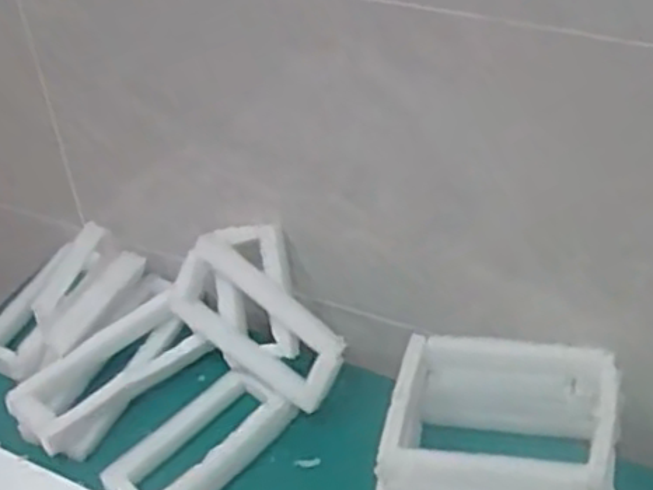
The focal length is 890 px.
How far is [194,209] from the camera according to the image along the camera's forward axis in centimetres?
112.5

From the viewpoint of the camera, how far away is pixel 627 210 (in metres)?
0.848

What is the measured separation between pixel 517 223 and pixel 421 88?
0.177m

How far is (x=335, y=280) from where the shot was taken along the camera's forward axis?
1.054 metres

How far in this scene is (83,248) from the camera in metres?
1.122

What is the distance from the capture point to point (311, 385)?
94.8cm

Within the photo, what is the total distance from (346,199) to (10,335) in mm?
439

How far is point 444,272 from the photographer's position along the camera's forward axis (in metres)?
0.991

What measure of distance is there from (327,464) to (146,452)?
19.3cm

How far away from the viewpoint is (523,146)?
861 millimetres

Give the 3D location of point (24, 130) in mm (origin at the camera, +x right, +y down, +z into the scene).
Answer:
(-372, -141, 1092)

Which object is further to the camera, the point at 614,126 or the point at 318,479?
the point at 318,479

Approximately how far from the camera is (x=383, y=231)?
1.004 metres

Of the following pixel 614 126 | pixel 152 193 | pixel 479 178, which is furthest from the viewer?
pixel 152 193

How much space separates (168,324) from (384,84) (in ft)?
1.299

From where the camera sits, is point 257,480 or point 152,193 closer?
point 257,480

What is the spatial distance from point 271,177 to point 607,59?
417mm

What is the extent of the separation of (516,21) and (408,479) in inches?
16.50

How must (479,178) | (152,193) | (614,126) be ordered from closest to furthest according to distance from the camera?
(614,126)
(479,178)
(152,193)

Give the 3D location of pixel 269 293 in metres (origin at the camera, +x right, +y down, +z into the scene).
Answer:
(-0.063, 0.053, 0.978)

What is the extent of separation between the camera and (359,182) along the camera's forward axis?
979mm

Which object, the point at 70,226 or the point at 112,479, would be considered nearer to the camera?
the point at 112,479

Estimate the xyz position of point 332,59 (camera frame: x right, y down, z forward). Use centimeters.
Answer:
(0.6, -18.2, 86.8)
